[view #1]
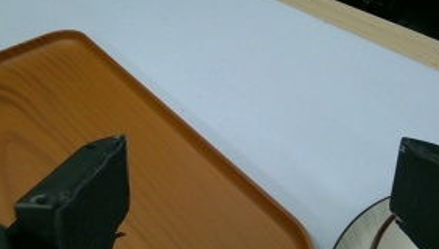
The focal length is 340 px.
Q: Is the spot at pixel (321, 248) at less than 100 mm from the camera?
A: Nope.
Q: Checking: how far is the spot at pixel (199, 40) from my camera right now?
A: About 392 mm.
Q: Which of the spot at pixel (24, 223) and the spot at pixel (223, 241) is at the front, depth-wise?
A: The spot at pixel (24, 223).
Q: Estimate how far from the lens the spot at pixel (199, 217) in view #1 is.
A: About 230 mm.
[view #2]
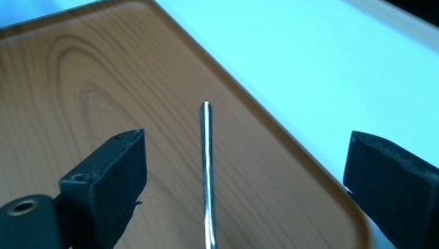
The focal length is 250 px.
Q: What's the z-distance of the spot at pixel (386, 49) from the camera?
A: About 294 mm.
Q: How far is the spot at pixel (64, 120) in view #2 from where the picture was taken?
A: About 221 mm.
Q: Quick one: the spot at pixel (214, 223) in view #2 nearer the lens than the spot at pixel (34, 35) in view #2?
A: Yep.
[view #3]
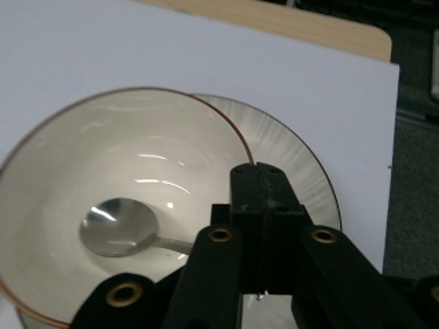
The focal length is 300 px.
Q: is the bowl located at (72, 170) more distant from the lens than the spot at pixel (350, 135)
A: Nope.
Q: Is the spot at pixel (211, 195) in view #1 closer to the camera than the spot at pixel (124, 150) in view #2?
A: Nope.
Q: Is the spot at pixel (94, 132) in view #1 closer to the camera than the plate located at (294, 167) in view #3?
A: Nope.
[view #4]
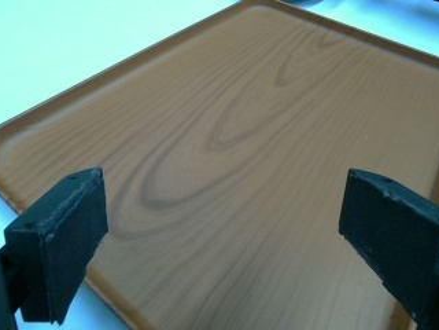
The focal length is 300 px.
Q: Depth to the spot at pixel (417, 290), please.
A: About 74 mm.
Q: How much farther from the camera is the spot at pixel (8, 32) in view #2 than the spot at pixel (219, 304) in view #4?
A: 125 mm.
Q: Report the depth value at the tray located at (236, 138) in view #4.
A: About 234 mm.
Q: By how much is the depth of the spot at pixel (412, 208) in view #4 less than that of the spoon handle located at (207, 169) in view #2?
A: 115 mm.
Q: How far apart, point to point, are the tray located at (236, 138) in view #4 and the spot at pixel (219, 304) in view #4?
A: About 123 mm.
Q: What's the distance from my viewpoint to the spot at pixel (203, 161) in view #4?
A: About 216 mm.
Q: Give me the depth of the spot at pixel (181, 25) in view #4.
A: About 349 mm.
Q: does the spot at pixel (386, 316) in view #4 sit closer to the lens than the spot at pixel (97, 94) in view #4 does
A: Yep.
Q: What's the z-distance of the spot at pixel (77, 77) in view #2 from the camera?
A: About 251 mm.
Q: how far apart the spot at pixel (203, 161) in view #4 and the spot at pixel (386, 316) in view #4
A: About 139 mm.
